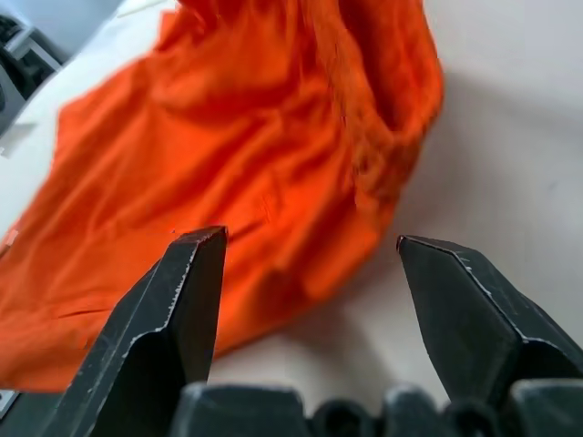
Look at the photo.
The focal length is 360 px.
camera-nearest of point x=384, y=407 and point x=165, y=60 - point x=384, y=407
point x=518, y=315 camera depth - 0.061 m
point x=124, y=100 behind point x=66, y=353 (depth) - 0.107 m
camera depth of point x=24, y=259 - 0.232 m
